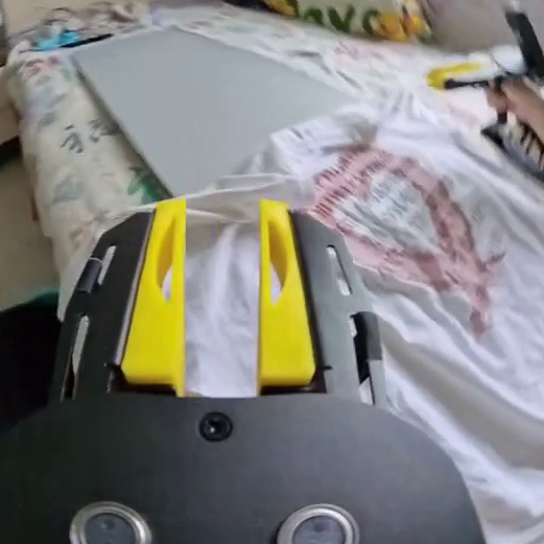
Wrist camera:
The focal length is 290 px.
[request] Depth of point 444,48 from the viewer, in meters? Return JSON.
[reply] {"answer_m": 1.382}
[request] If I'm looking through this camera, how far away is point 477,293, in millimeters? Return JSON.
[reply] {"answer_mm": 348}
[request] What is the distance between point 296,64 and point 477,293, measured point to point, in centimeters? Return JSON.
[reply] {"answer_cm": 82.4}
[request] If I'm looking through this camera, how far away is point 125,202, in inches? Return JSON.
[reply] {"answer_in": 15.9}
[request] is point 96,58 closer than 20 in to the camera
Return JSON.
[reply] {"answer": false}
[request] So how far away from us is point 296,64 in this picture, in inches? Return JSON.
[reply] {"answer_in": 30.3}
